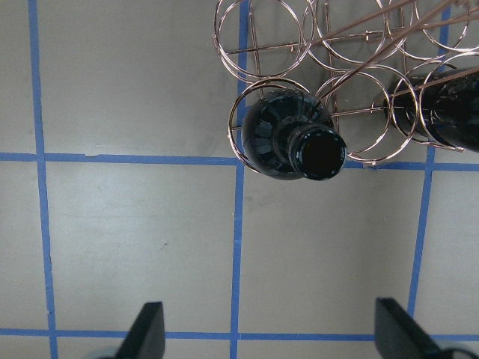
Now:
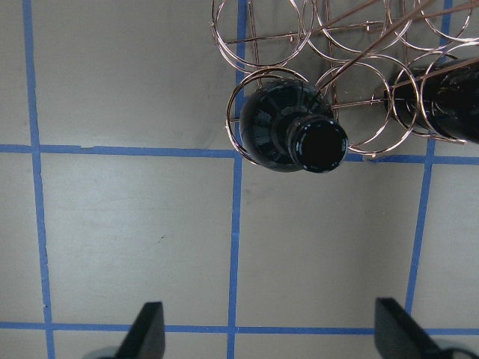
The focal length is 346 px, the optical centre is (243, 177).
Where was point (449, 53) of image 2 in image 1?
[447, 62]
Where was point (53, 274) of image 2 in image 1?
[57, 281]
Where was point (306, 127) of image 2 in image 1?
[306, 136]
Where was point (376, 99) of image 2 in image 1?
[375, 107]
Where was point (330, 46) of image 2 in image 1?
[330, 57]
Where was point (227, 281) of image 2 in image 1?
[229, 288]
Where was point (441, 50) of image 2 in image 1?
[439, 59]
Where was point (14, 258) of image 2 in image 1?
[19, 265]
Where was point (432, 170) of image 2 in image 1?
[432, 177]
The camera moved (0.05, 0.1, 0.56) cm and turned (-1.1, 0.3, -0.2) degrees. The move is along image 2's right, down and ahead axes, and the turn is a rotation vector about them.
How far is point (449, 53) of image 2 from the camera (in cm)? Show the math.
In image 1: (447, 62)
Lens distortion: small
Corrected for the turn = (447, 62) rotated by (1.1, -0.3, 0.2) degrees = (446, 56)
Parallax in x = 446 - 449 = -3 px, too small to triangulate
Estimated depth ≈ 40.4 cm
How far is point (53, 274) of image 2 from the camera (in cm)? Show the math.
In image 1: (57, 281)
Lens distortion: small
Corrected for the turn = (57, 281) rotated by (1.1, -0.3, 0.2) degrees = (55, 273)
Parallax in x = 55 - 53 = 2 px, too small to triangulate
Estimated depth ≈ 44.6 cm
